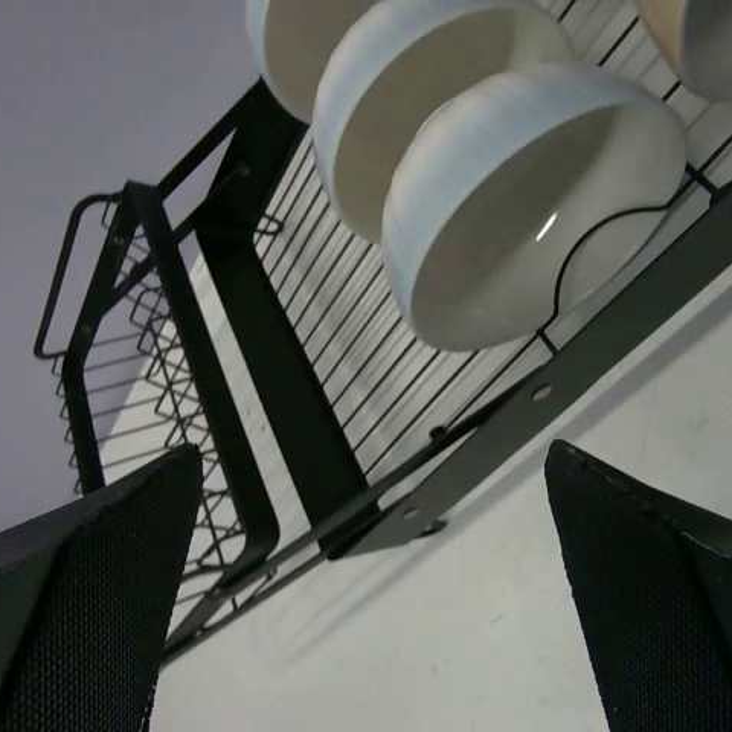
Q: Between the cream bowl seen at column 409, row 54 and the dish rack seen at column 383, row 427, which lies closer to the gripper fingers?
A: That would be the cream bowl.
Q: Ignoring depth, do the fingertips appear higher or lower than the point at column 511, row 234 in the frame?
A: In the frame, the fingertips appear lower than the point at column 511, row 234.
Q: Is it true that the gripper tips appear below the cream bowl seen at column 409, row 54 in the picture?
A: Yes.
